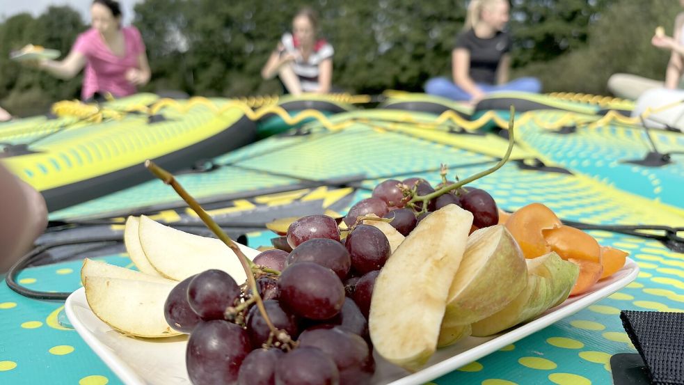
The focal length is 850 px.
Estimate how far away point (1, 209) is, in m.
0.46
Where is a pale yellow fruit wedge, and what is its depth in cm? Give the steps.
Position in the image: (418, 288)
Edges: (389, 360), (450, 205)
Size in the image = √((450 - 389)² + (360 - 205)²) = 167 px
Real size ≈ 6.4 cm
Distance = focal length × real size / size in the image = 850 × 6.4 / 167 = 32.6 cm
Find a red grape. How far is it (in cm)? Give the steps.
Position in the image: (311, 290)
Edges: (280, 276), (342, 304)
Size in the image = √((342 - 280)² + (304 - 276)²) = 68 px
Real size ≈ 2.5 cm
Distance = focal length × real size / size in the image = 850 × 2.5 / 68 = 31.2 cm
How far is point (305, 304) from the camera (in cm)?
30.8
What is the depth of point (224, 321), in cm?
31.3
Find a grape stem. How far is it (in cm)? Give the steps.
Position in the image: (217, 232)
Edges: (149, 159), (278, 331)
Size in the image = √((278 - 149)² + (331 - 159)²) = 215 px
Real size ≈ 7.7 cm
Distance = focal length × real size / size in the image = 850 × 7.7 / 215 = 30.4 cm
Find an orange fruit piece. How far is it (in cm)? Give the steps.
Position in the image: (532, 228)
Edges: (529, 257), (534, 203)
Size in the image = √((534 - 529)² + (257 - 203)²) = 54 px
Real size ≈ 2.7 cm
Distance = focal length × real size / size in the image = 850 × 2.7 / 54 = 42.5 cm
